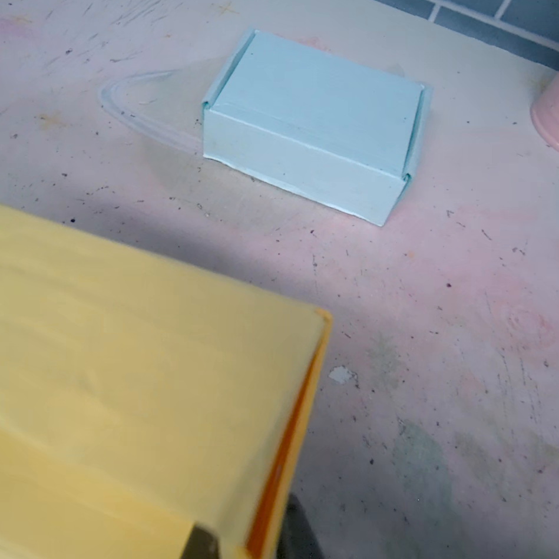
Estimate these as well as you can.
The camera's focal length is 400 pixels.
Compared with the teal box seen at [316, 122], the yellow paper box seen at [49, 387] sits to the left in the photo.
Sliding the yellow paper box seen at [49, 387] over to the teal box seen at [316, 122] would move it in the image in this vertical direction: up.
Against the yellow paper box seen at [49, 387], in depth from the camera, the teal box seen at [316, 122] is farther.
